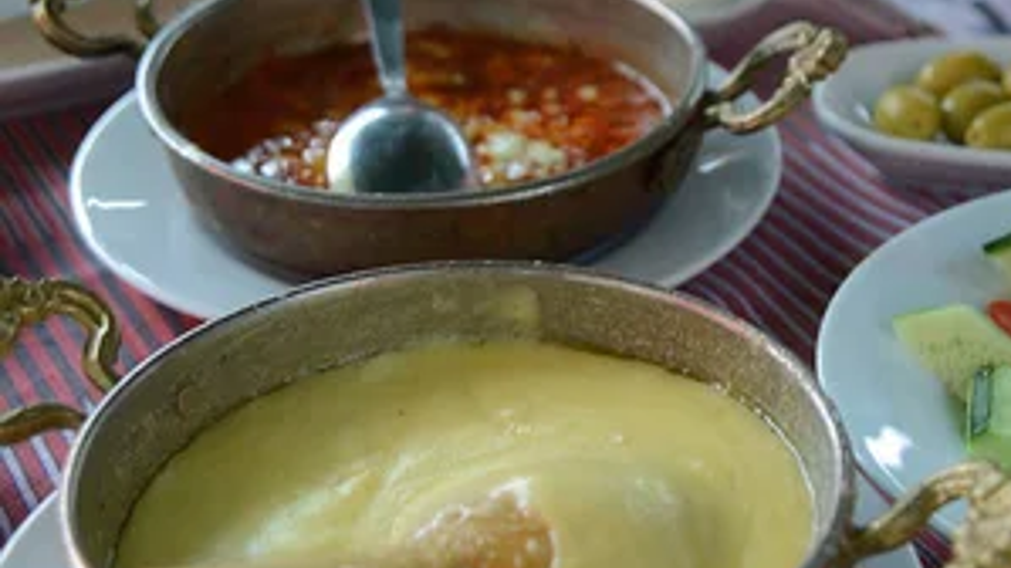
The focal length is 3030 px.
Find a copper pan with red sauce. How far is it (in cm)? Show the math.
Position in the image: (444, 15)
Opposite edges: (45, 35), (782, 116)
Size in the image = sqrt((782 - 45)**2 + (116 - 35)**2) = 741 px
Physical size ~ 21.7 cm
Depth = focal length * physical size / size in the image = 3030 * 21.7 / 741 = 88.7 cm
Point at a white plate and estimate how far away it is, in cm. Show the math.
Position in the image: (221, 278)
Opposite edges: (79, 224), (769, 204)
Size in the image = sqrt((769 - 79)**2 + (224 - 204)**2) = 690 px
Physical size ~ 19.8 cm
Depth = focal length * physical size / size in the image = 3030 * 19.8 / 690 = 86.9 cm
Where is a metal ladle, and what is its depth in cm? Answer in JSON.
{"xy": [397, 116], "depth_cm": 86.7}
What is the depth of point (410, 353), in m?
0.749
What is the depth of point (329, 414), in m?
0.733
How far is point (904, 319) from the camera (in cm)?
81.1
